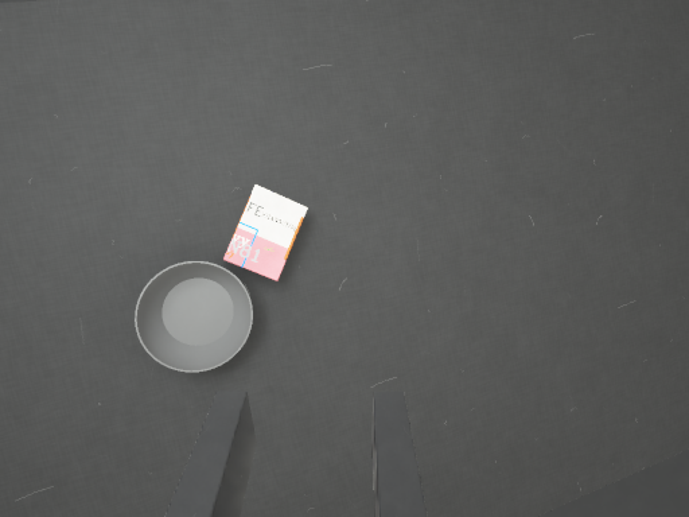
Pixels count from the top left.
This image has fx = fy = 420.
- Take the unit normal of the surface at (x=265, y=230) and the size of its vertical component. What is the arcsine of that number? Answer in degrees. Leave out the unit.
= 90
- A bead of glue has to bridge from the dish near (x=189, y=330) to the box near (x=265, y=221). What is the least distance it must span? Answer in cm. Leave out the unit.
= 0.8
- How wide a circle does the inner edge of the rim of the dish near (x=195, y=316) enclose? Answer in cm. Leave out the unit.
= 11.1
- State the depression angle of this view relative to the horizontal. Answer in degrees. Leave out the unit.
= 75
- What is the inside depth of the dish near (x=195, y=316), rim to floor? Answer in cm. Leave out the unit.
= 3.4
